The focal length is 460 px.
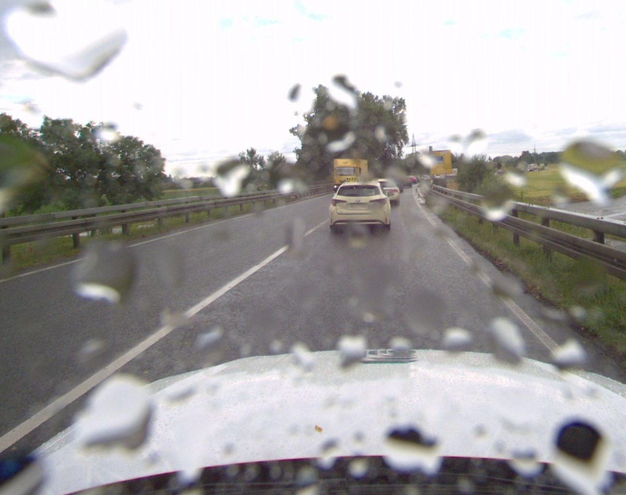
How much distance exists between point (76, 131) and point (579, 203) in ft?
206

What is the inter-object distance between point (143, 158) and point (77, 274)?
42.2 m

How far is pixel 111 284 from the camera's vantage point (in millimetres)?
7552

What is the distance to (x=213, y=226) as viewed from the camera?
1613 centimetres

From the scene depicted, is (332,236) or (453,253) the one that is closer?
(453,253)

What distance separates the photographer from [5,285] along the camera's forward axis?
778 cm

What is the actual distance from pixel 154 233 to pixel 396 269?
29.8ft

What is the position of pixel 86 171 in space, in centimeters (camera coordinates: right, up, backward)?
(-1940, 681, -4274)

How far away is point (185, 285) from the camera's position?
7227 millimetres

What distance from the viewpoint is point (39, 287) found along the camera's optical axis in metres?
7.58

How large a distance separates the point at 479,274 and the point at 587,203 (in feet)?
216

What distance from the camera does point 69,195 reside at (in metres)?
42.2

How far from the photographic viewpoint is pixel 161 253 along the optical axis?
1042 centimetres

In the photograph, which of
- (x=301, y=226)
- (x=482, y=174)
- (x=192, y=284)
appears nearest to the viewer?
(x=192, y=284)

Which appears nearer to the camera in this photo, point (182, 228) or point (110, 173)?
point (182, 228)

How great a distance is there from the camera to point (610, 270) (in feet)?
15.5

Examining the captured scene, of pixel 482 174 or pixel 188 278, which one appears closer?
pixel 188 278

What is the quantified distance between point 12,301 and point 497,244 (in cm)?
810

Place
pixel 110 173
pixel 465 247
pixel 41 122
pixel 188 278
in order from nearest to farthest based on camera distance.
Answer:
pixel 188 278
pixel 465 247
pixel 41 122
pixel 110 173

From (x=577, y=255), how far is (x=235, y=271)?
203 inches

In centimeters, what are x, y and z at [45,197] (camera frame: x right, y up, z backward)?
(-2254, 452, -4277)

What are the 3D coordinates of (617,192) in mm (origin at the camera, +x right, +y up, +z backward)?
(48826, 8396, -67900)

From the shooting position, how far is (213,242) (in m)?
12.1
